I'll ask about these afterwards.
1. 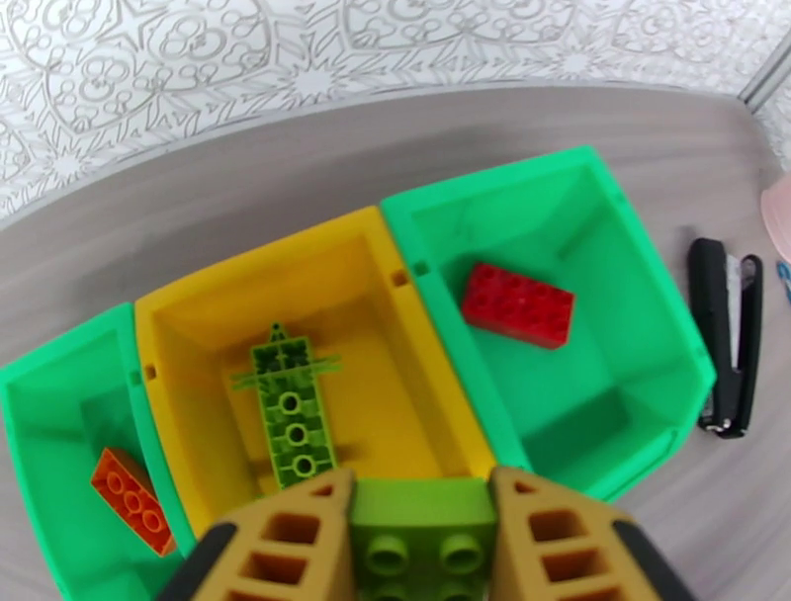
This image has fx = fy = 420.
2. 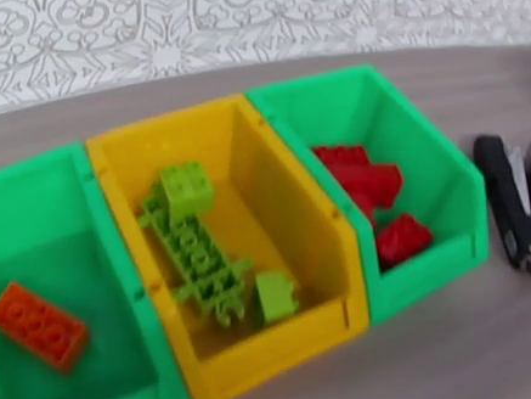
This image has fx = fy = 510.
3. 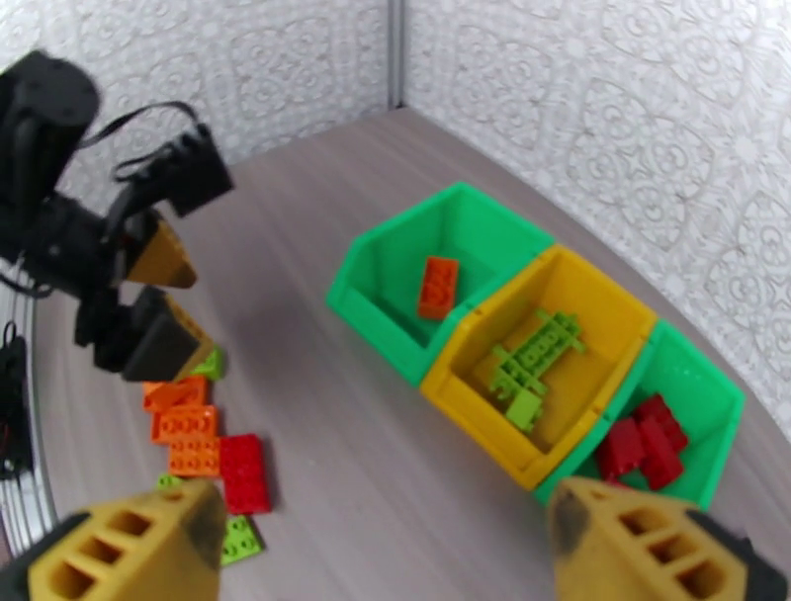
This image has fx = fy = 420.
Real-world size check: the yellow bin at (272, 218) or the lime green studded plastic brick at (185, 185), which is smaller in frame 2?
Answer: The lime green studded plastic brick.
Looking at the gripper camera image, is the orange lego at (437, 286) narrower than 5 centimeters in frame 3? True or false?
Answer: True.
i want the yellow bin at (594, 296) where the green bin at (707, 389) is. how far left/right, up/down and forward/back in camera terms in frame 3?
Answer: Right by 9.6 centimeters, down by 8.4 centimeters, back by 6.9 centimeters.
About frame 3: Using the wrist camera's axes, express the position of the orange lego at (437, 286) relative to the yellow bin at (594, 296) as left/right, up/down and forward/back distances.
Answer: Left by 14.1 centimeters, up by 0.9 centimeters, forward by 5.2 centimeters.
